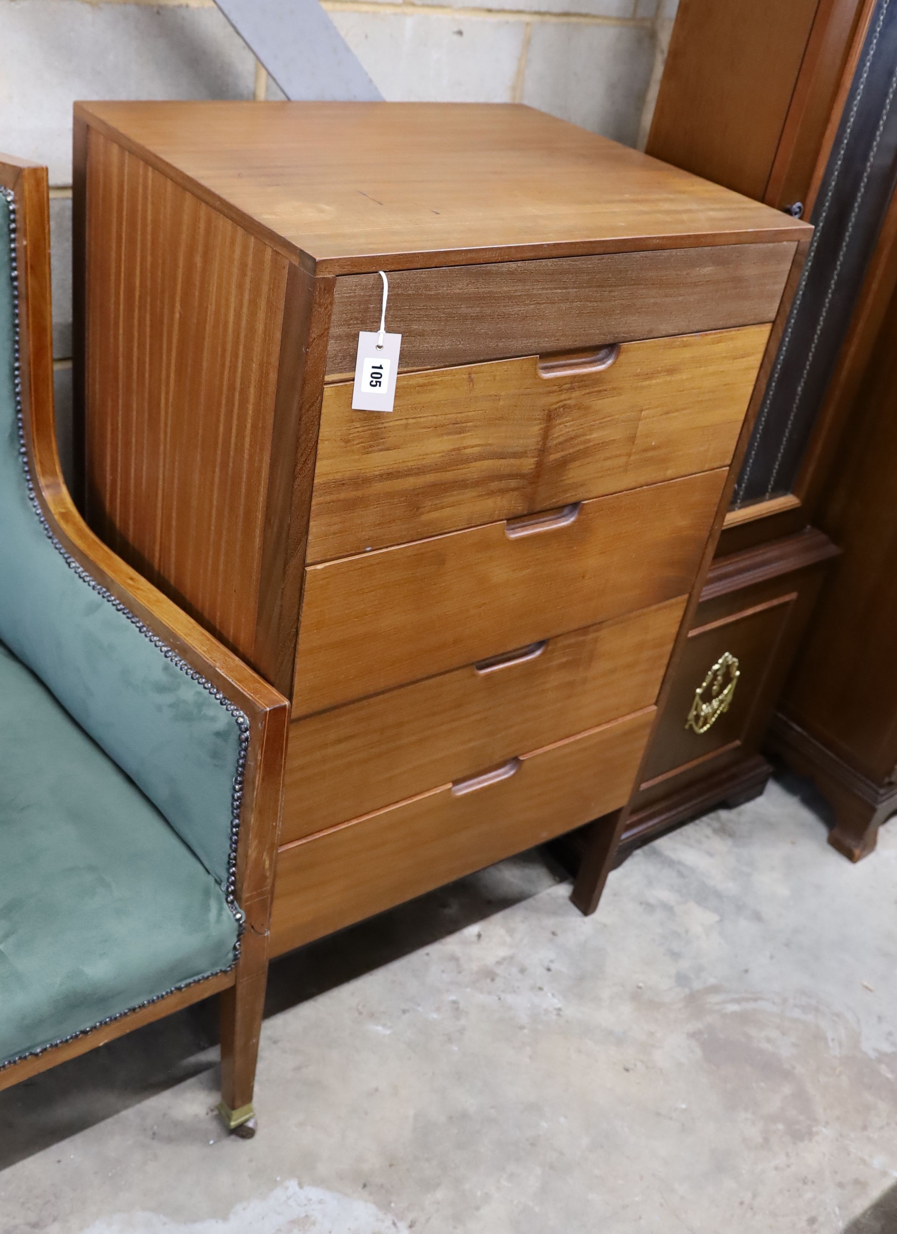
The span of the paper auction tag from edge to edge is 0.04 meters.
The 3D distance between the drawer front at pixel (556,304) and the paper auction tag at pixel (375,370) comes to 0.23 meters.
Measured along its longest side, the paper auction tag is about 0.08 meters.
